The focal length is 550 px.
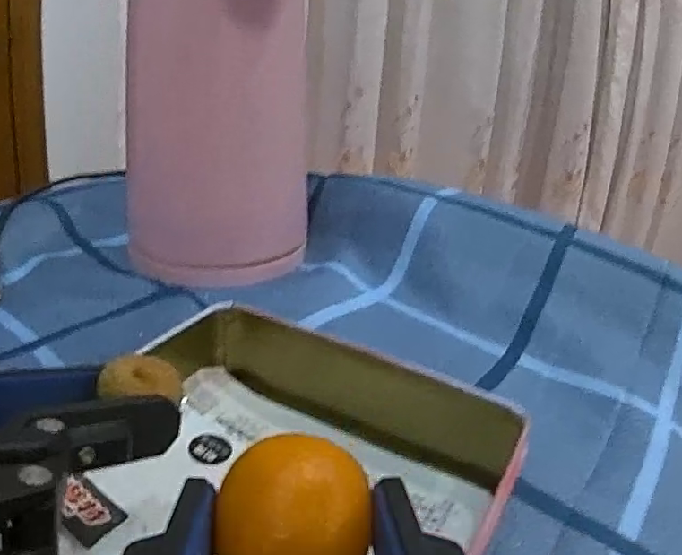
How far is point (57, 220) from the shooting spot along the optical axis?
1.368 ft

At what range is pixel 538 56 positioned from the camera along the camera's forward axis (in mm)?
1223

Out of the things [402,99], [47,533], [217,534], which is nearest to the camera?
[47,533]

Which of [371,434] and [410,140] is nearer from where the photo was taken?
[371,434]

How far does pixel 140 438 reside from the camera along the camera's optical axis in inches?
5.48

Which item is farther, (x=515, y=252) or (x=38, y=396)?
(x=515, y=252)

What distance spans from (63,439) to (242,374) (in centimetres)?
15.9

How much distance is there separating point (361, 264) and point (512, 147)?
1.003m

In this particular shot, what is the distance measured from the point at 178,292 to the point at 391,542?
29.0cm

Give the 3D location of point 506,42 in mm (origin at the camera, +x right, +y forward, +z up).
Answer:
(391, 1161, 554)

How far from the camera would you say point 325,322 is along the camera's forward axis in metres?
0.330

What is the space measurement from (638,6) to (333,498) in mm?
1629

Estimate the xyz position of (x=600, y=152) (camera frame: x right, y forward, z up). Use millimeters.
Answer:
(702, 1346, 354)

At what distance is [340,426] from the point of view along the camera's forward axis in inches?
9.64

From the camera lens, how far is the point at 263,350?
255mm

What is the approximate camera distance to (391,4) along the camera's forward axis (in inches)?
40.49

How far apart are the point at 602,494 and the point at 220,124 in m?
0.299

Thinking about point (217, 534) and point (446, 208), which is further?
point (446, 208)

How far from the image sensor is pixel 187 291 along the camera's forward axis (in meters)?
0.357

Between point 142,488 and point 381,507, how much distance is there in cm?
13.2

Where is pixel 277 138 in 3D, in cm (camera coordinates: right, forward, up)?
(-4.1, 35.8, 9.3)

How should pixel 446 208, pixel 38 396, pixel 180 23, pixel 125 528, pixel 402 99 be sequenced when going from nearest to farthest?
pixel 38 396
pixel 125 528
pixel 180 23
pixel 446 208
pixel 402 99

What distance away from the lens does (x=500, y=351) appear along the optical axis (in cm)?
32.9
